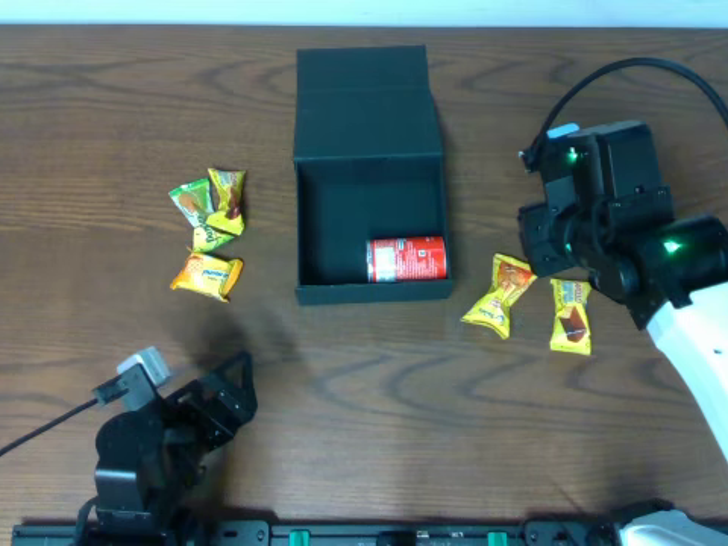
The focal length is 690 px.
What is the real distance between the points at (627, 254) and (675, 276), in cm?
3.9
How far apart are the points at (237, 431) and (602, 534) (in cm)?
38.7
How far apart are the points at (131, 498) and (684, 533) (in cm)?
47.9
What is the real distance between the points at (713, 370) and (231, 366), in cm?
47.6
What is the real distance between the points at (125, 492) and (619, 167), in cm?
47.8
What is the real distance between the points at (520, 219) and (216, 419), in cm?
36.1
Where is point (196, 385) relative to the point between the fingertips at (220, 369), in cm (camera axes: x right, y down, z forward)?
-3.3, 2.3, 2.0
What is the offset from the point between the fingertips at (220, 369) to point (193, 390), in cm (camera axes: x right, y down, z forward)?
-3.5, 2.7, 1.4
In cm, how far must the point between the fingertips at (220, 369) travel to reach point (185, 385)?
4.8
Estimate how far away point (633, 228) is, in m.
0.531
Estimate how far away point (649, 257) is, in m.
0.477
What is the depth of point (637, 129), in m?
0.520
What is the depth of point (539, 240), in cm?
65.3
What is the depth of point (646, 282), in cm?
48.0
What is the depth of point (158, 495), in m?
0.640
